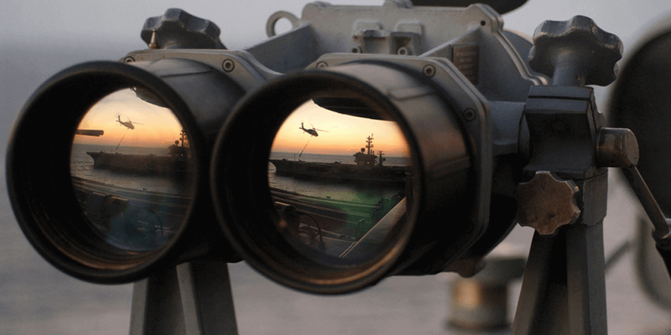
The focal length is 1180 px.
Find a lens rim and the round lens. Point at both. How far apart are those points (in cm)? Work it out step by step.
Lens rim: at (259, 185), depth ≈ 89.3 cm
Round lens: at (340, 181), depth ≈ 88.9 cm
Gap across the image ≈ 6.1 cm
Depth gap = 89.3 - 88.9 = 0.4 cm
Total distance = √(gap across the image² + depth gap²) = √(6.1² + 0.4²) = 6.1 cm
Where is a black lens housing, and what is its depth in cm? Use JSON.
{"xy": [381, 100], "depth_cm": 78.8}
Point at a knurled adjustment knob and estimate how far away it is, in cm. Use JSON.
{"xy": [575, 52], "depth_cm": 95.2}
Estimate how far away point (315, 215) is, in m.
0.898
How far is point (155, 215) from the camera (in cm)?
93.5
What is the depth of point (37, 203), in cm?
91.0
